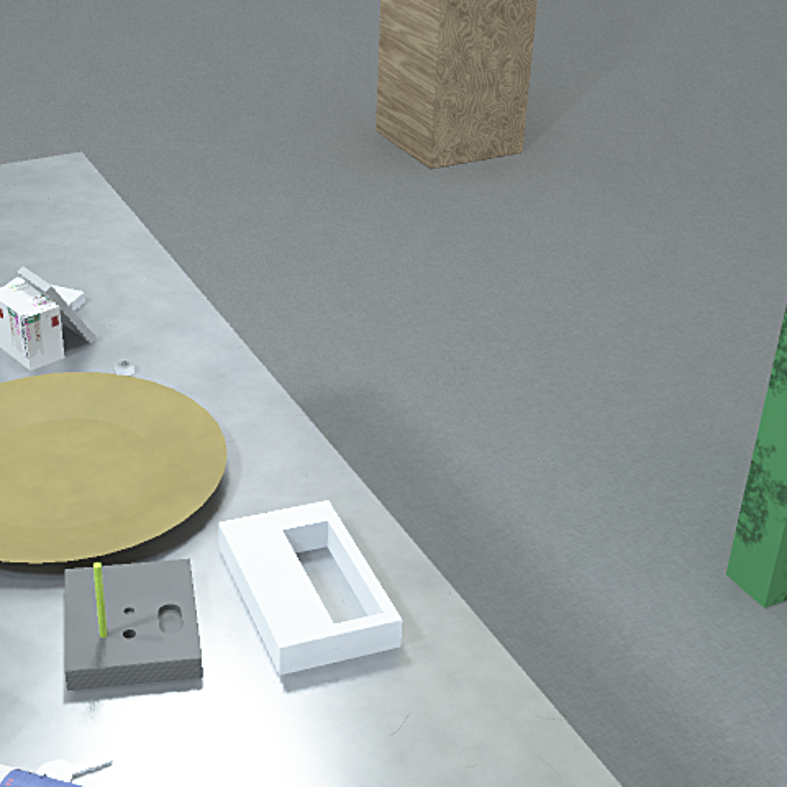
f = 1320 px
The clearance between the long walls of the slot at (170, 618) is 1.5 cm.
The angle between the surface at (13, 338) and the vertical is 0°.
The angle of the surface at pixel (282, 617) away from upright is 90°.
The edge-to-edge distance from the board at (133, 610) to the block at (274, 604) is 2.8 cm.
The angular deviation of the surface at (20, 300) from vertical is 89°.
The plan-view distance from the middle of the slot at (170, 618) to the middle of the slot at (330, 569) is 11.5 cm.
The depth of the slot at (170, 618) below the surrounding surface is 0.5 cm.
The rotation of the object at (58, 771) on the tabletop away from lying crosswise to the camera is 26°.
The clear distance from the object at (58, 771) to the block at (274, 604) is 12.3 cm.
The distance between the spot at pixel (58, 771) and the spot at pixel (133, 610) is 13.4 cm.
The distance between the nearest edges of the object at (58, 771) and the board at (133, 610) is 6.0 cm.
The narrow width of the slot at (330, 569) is 3.5 cm.
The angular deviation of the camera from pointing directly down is 58°.
